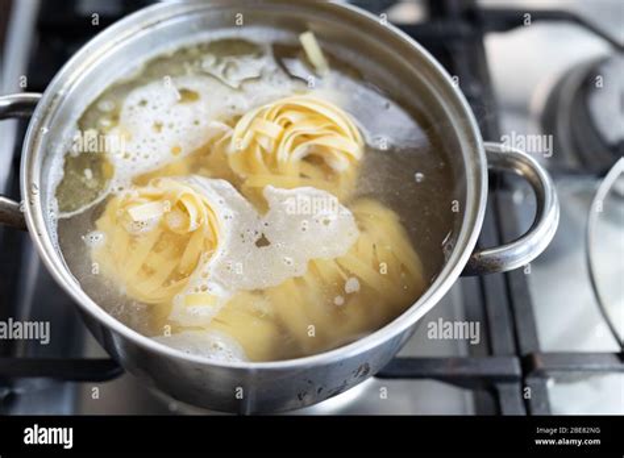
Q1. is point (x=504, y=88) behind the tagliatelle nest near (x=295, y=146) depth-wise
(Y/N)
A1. Y.

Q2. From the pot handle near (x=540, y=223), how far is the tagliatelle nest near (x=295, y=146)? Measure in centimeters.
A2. 12.4 centimeters.

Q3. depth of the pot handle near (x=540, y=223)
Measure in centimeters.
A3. 55.1 centimeters.

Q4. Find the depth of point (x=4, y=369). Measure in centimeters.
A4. 58.2 centimeters.

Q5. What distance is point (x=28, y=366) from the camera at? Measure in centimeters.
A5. 58.3 centimeters.

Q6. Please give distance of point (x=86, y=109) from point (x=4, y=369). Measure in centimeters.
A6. 13.1 centimeters.

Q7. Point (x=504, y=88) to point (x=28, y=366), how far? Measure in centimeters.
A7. 33.1 centimeters.

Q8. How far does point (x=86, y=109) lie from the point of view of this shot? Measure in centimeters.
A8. 61.0 centimeters.

